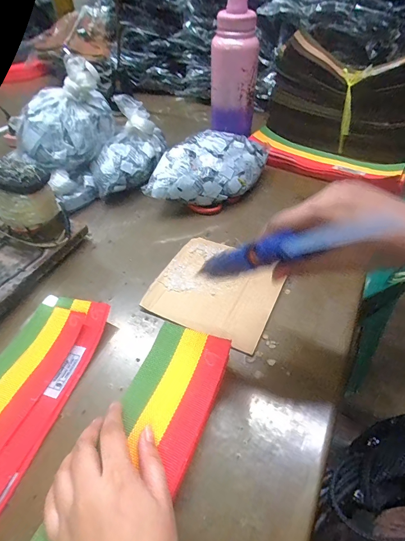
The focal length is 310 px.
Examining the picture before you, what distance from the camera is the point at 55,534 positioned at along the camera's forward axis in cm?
20.5

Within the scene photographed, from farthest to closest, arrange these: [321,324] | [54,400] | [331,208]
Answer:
[321,324]
[54,400]
[331,208]

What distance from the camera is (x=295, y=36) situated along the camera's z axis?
616 mm

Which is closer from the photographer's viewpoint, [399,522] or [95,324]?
[399,522]

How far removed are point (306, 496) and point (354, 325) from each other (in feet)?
0.58

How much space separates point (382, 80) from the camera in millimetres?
576

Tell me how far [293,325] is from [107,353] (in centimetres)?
22.5

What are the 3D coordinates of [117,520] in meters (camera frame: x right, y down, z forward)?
(-0.054, 0.159, 0.192)

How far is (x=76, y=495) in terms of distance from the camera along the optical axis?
8.28 inches

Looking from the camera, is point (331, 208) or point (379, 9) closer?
point (331, 208)

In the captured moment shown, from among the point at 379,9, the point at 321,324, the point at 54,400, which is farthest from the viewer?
the point at 379,9

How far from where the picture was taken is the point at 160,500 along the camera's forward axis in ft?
0.70

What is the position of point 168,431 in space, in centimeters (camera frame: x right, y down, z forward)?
(-3.0, 14.2, 27.0)

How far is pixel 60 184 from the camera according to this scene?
0.53 m

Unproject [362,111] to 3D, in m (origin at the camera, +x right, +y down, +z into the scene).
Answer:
(0.320, -0.317, 0.629)

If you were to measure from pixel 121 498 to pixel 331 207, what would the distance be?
25.1cm

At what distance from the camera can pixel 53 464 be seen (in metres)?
0.28

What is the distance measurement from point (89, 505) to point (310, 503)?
17.9cm

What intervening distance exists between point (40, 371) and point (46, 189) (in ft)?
0.78

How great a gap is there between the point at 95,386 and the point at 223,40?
24.71 inches

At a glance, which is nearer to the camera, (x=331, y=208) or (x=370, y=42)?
(x=331, y=208)

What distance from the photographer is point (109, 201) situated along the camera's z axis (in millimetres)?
583

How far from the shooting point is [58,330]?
1.179 ft
